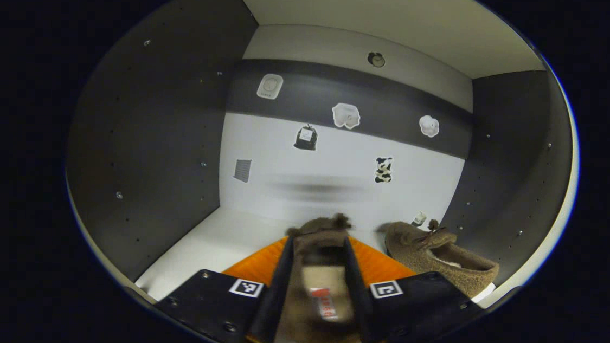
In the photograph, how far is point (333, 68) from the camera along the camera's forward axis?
0.223 m

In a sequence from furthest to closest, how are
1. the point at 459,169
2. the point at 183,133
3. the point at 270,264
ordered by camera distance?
1. the point at 459,169
2. the point at 183,133
3. the point at 270,264

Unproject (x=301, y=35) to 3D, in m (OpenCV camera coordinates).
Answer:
(-0.014, -0.263, 0.209)

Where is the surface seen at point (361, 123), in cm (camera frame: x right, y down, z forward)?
(8.5, -8.4, 24.5)

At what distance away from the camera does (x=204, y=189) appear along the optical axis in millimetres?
253

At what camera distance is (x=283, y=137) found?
26.3 cm

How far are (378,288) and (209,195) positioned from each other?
0.295 m

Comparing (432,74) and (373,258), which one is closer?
(373,258)

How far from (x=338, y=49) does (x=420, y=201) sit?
34.6cm

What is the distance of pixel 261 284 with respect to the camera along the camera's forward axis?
0.067m

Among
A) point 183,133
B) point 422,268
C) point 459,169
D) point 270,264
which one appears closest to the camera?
point 270,264

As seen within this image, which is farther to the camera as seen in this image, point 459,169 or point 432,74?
point 459,169

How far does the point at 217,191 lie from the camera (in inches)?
11.77

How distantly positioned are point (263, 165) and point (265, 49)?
0.757ft

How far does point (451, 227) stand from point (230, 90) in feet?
1.705

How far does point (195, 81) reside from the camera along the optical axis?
155mm

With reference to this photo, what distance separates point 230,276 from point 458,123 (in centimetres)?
40.1

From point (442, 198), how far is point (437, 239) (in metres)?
0.176

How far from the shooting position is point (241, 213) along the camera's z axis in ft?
1.030

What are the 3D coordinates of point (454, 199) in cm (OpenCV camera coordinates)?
(31.1, 7.1, 26.0)

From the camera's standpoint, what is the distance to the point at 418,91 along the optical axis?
21.8cm

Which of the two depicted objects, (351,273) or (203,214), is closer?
(351,273)

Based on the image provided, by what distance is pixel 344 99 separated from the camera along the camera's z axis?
237mm
